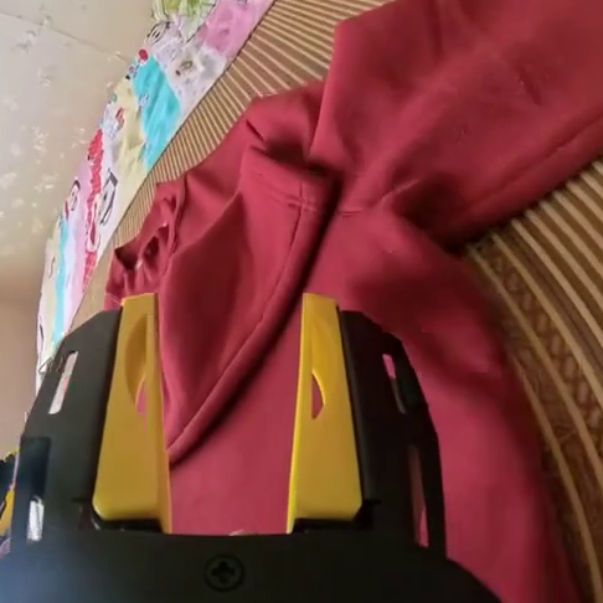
Input: Which is closer: pixel x=374, y=562, pixel x=480, y=247?
Output: Pixel x=374, y=562
Input: Estimate how far from the lens pixel x=362, y=575 is. Answer in cm.
Output: 4.6cm
Input: Looking at this photo, what's the depth of pixel x=395, y=158, in cm?
Output: 15.3cm
Input: How far away from the viewer does pixel x=390, y=88 sit, in cm?
Output: 15.2cm
Input: Please tell me the depth of pixel x=269, y=312 as seen from the camera. Answer in cm.
Output: 19.5cm
Input: How far off is pixel x=273, y=5 from whoever took this picture, in cm?
Output: 31.2cm
